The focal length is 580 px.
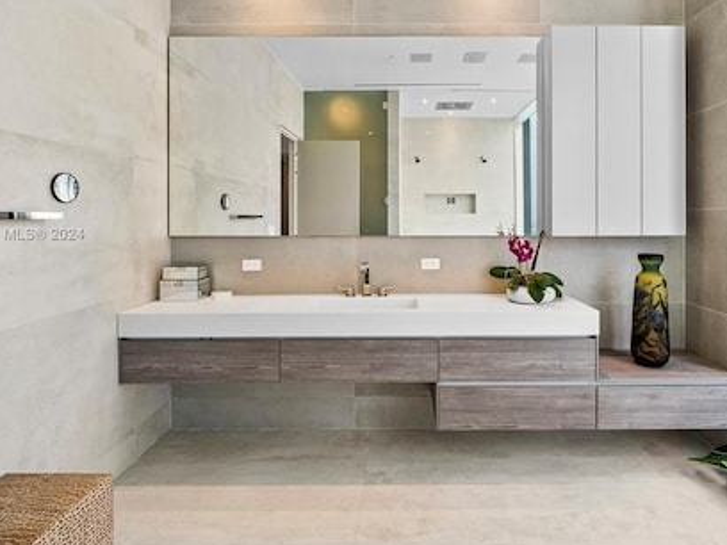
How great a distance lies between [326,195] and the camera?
10.4 feet

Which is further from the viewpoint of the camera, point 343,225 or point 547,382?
point 343,225

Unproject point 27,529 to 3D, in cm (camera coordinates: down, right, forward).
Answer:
(67, -87, 169)

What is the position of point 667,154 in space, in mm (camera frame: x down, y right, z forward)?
(-602, 1549, 2795)

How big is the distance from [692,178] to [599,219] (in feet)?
1.93

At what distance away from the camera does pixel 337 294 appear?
10.6ft

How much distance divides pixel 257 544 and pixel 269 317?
89cm

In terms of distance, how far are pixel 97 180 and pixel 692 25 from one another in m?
3.00

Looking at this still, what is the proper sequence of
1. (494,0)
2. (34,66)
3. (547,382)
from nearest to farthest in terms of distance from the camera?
1. (34,66)
2. (547,382)
3. (494,0)

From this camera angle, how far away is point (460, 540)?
2182 millimetres

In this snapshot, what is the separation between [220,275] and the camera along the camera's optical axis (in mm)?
3298

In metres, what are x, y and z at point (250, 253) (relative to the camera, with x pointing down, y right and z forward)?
(-0.11, -0.61, 3.28)

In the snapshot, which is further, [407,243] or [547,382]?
[407,243]

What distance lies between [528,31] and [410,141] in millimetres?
873

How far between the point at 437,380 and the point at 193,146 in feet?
5.83

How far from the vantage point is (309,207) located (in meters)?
3.19

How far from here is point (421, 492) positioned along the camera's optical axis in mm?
2569

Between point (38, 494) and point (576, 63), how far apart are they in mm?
2809

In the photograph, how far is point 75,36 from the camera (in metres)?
2.34

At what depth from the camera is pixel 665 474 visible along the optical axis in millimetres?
2606

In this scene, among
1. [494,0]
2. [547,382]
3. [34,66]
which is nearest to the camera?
[34,66]

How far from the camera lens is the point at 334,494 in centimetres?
259
